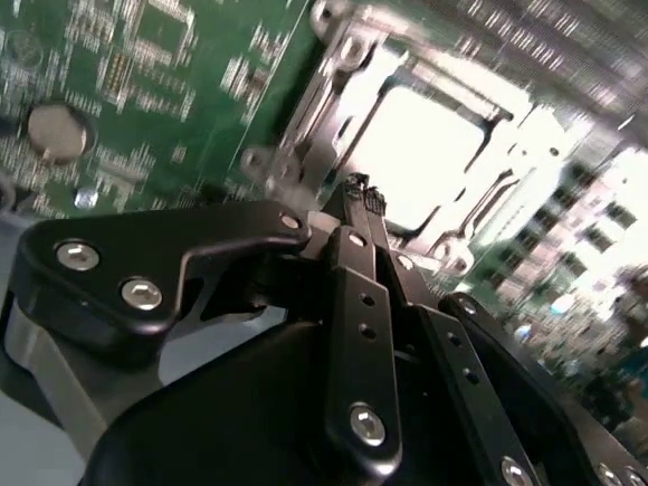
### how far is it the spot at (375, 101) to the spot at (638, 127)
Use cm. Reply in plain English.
A straight line from the spot at (375, 101) to the spot at (638, 127) would be 9.3cm long.

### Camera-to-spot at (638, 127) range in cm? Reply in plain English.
Measured from the camera, the spot at (638, 127) is 15.2cm away.

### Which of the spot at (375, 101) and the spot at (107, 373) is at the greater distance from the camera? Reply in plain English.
For the spot at (375, 101) versus the spot at (107, 373), the deeper object is the spot at (375, 101).

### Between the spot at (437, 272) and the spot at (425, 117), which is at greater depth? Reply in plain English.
Of the two, the spot at (437, 272) and the spot at (425, 117), the farther is the spot at (437, 272).

